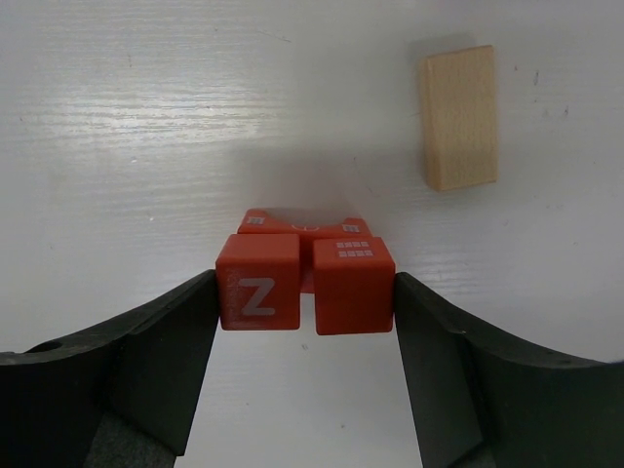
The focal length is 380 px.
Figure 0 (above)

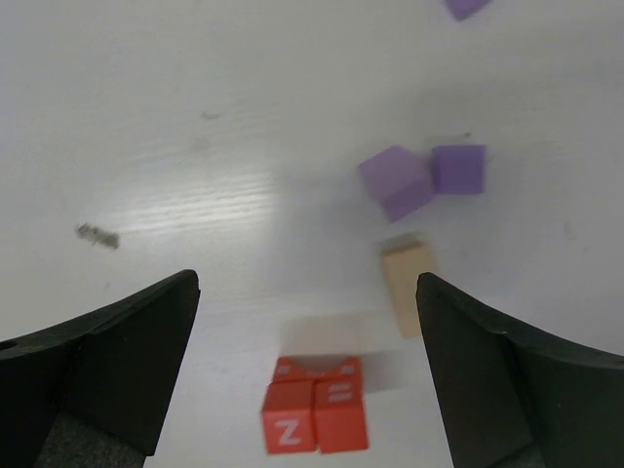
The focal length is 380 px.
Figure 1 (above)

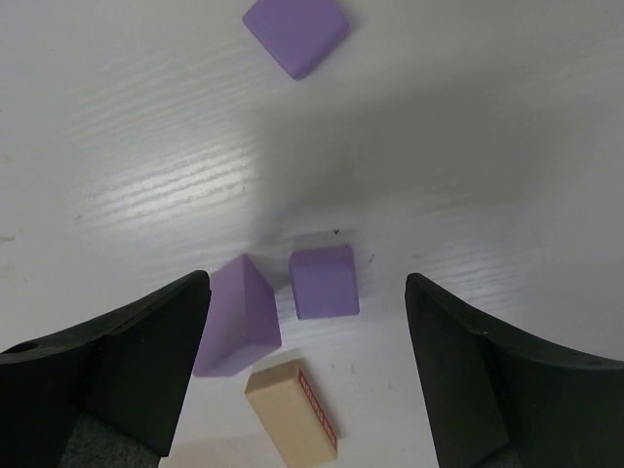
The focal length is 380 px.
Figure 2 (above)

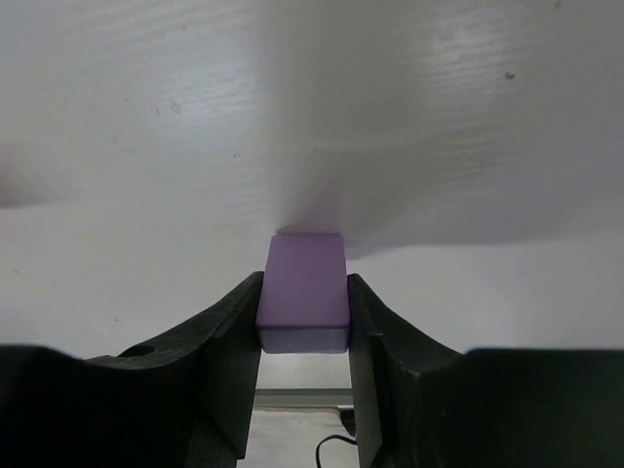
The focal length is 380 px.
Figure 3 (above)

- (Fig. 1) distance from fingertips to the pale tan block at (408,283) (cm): 12
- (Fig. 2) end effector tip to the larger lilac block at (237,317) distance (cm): 3
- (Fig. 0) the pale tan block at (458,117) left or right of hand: right
